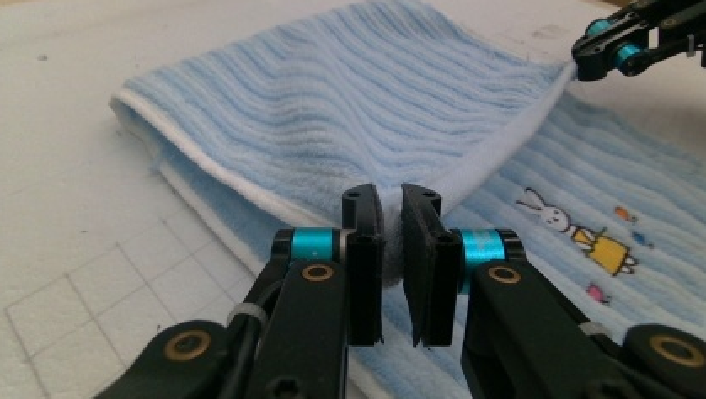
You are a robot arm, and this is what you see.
At which pixel can you see the towel, and how far away, in meters? It may not be in the frame, in which case answer 'unknown'.
Answer:
349,105, 0.221 m
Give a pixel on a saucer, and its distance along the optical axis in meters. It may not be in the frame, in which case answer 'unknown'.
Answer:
unknown
Determine the distance from the surface at 410,115 to the surface at 657,117.
Answer:
Roughly 0.207 m in a straight line.
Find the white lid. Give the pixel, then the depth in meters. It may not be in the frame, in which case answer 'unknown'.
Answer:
unknown
Which one's nearer, the surface at 61,292 or the surface at 423,172?
Answer:
The surface at 61,292 is nearer.
